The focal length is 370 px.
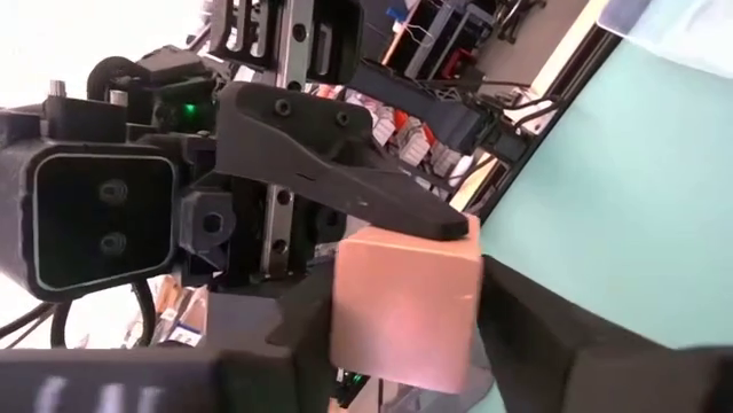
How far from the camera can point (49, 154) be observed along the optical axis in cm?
10.9

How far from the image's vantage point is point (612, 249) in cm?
35.5

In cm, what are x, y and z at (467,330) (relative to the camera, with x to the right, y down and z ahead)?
(2.1, 2.6, 7.8)

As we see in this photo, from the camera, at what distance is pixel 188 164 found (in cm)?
14.1

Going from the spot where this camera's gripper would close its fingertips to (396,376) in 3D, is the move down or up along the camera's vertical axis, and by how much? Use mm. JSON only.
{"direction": "down", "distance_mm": 19}

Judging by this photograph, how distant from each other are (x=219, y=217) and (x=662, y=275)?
0.340 meters

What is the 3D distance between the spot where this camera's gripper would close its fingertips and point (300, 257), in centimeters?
6.1

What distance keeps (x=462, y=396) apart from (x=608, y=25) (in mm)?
447

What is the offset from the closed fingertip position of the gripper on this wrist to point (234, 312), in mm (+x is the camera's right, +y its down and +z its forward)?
(-58, 19, 23)

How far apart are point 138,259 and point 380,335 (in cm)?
9.8

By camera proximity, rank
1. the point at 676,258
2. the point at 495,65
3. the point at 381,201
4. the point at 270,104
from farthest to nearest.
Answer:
the point at 495,65 > the point at 676,258 > the point at 270,104 > the point at 381,201

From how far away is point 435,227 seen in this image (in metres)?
0.088

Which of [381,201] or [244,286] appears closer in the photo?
[381,201]

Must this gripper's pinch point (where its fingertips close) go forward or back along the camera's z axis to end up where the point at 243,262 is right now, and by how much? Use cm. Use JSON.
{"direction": "forward", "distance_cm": 4.0}

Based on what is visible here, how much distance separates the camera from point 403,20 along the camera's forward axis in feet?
11.426

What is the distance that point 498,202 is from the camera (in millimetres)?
591

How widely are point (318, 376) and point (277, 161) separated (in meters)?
0.067

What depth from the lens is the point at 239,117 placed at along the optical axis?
12.0 centimetres

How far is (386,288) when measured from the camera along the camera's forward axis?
8.0cm

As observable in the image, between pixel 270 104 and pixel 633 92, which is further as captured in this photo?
pixel 633 92

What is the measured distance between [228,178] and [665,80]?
45.8 centimetres

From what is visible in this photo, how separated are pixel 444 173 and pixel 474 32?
1549 mm

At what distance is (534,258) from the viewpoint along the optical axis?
0.453 m

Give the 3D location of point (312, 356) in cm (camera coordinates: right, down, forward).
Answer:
(-1.1, 2.9, 7.3)

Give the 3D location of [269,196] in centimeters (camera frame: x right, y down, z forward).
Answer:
(-3.9, -0.5, 14.5)

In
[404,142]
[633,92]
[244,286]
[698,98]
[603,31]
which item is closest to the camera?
[244,286]

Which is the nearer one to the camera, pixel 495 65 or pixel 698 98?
pixel 698 98
